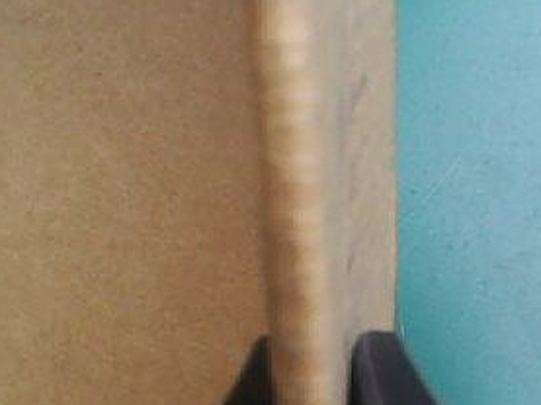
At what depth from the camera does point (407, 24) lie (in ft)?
1.417

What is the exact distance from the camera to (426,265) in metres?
0.401

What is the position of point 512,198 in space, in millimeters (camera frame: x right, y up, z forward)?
(102, 2, 401)

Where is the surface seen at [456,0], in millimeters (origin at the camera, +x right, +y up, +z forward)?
(84, 91, 430)

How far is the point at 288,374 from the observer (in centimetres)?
9.3

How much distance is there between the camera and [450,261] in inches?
15.73

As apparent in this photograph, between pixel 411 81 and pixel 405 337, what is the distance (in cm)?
11.3

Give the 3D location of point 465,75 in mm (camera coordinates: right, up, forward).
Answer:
(86, 56, 420)

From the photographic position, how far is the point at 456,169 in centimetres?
40.9

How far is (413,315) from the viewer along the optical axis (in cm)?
39.7

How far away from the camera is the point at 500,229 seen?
0.399 meters

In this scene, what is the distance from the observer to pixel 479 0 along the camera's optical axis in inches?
16.84

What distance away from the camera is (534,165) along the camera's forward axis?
40.3 centimetres
